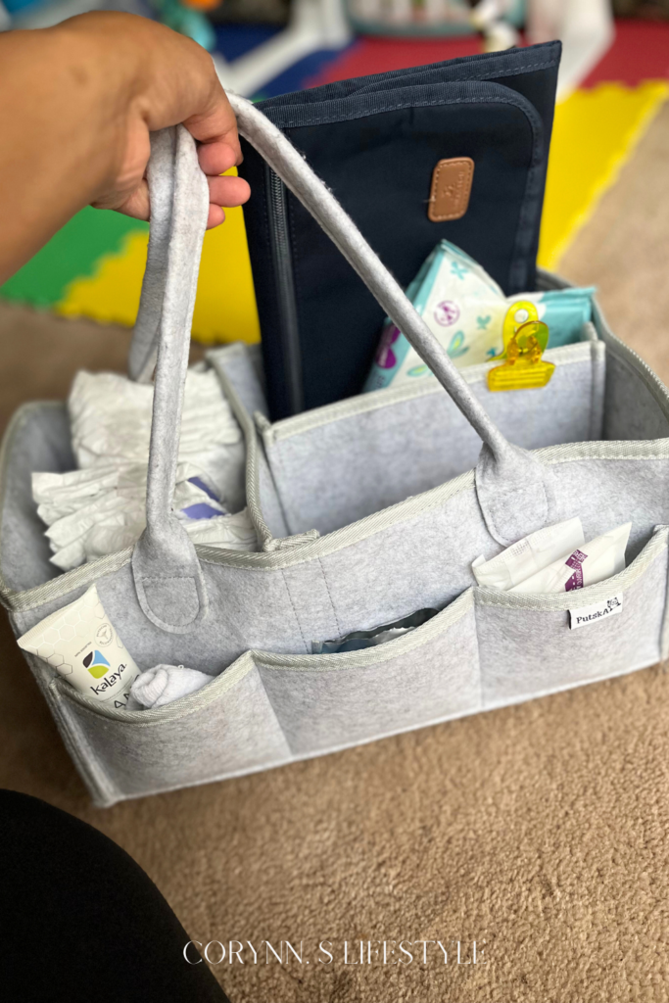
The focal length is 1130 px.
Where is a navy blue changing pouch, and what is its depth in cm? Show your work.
Position in the image: (393, 202)
Endpoints: (263, 358), (549, 42)
Apparent span = √((549 - 263)² + (358 - 42)²) = 426 px
True span ≈ 29.5 cm
Distance = focal length × true span / apparent span = 1130 × 29.5 / 426 = 78.3 cm
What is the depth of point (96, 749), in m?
0.771
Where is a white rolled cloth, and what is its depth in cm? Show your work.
Position in the image: (167, 684)
Endpoints: (130, 692), (213, 676)
Apparent span = √((213 - 130)² + (692 - 676)²) = 85 px
True span ≈ 5.5 cm
Distance = focal length × true span / apparent span = 1130 × 5.5 / 85 = 73.1 cm
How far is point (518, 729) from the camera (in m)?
0.817
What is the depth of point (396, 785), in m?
0.805
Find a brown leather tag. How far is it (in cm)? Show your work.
Position in the image: (451, 189)
Endpoints: (440, 221), (461, 157)
Apparent span = √((461 - 440)² + (221 - 157)²) = 67 px
True span ≈ 4.8 cm
Distance = focal length × true span / apparent span = 1130 × 4.8 / 67 = 81.0 cm
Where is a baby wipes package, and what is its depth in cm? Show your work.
Position in the image: (471, 317)
Endpoints: (381, 335), (592, 291)
Apparent span = √((592 - 381)² + (335 - 291)²) = 216 px
True span ≈ 15.9 cm
Distance = focal length × true span / apparent span = 1130 × 15.9 / 216 = 83.2 cm
